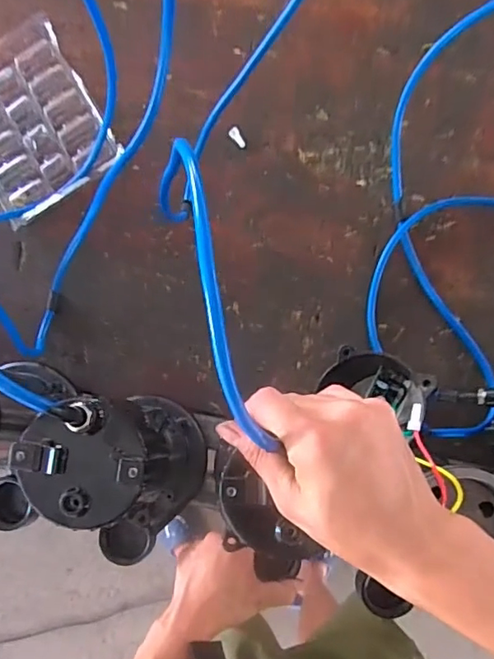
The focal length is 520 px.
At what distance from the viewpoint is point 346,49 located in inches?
24.50

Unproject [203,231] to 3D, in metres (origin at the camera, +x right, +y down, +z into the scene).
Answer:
(-0.022, -0.045, 0.269)

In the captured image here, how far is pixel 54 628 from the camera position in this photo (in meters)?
1.257

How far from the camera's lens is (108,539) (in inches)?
19.38

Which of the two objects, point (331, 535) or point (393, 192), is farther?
point (393, 192)

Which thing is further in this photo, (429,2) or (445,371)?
(429,2)

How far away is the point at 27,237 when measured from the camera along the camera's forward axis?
0.585 m

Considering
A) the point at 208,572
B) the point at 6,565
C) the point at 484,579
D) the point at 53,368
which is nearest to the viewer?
the point at 484,579

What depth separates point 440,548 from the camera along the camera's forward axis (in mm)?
254

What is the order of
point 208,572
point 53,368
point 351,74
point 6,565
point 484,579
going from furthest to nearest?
point 6,565, point 351,74, point 53,368, point 208,572, point 484,579

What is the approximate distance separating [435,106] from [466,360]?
26.7cm

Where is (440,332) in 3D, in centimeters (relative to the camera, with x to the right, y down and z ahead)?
(20.2, 0.9, 56.6)

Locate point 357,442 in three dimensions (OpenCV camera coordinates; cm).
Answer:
(5.7, 6.0, 26.3)

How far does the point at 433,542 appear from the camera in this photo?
0.255 m

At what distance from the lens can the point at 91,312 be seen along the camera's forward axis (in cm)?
57.9

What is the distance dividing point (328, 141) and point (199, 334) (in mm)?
245

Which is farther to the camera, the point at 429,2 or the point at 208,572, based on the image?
the point at 429,2

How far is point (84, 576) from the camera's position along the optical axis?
129.4 cm

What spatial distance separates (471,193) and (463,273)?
0.282 ft

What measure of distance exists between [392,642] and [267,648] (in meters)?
0.182

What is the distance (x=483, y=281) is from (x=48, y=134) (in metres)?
0.484

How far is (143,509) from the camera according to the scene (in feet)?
1.163

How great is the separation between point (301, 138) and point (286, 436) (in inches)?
16.52
